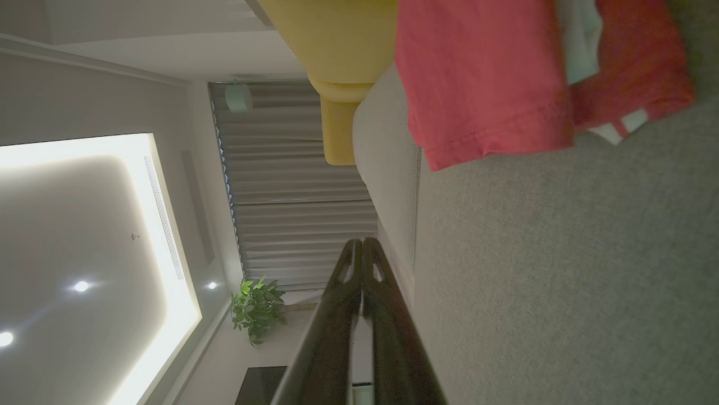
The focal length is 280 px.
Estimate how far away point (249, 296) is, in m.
3.505
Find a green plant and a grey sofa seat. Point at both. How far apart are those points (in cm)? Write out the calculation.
Green plant: pixel (258, 302), depth ≈ 345.4 cm
Grey sofa seat: pixel (558, 242), depth ≈ 14.3 cm
Offset across the image ≈ 168.0 cm
Depth offset = 345.4 - 14.3 = 331.1 cm
Distance = √(offset across the image² + depth offset²) = √(168.0² + 331.1²) = 371.3 cm
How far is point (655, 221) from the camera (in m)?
0.099
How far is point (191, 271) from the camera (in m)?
3.431
